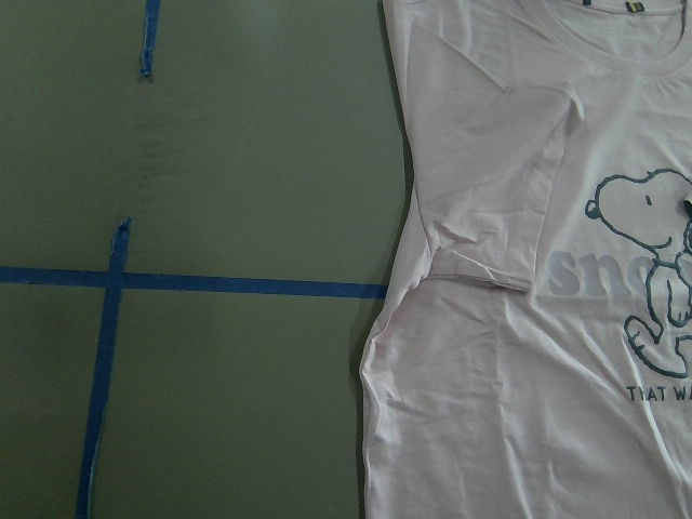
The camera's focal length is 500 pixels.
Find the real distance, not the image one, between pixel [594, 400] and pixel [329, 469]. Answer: It comes to 194 mm.
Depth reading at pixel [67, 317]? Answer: Depth: 307 mm.
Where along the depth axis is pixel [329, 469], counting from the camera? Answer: Somewhere near 313 mm.
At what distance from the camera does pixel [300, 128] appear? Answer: It's about 372 mm away.
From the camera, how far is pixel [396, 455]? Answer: It's 323 mm away.
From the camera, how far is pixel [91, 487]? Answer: The depth is 286 mm.
